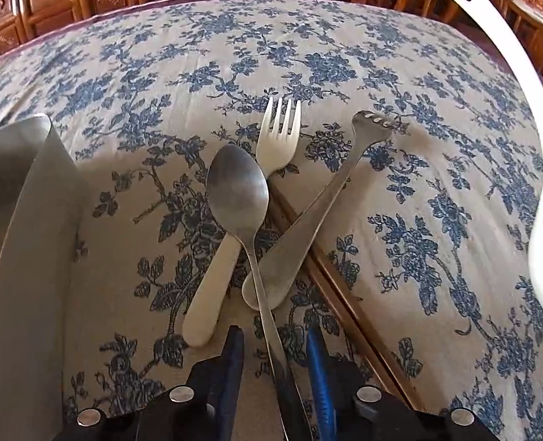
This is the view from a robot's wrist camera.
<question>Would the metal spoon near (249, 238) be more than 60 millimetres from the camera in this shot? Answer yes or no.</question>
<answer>yes</answer>
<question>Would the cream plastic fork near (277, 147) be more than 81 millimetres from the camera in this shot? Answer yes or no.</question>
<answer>yes</answer>
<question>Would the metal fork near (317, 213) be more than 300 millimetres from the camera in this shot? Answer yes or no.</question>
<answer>no</answer>
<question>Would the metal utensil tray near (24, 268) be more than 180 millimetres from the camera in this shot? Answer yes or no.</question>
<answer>no</answer>
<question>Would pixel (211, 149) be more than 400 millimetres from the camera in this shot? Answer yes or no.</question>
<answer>no</answer>
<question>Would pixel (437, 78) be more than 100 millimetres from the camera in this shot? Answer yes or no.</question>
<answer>yes</answer>
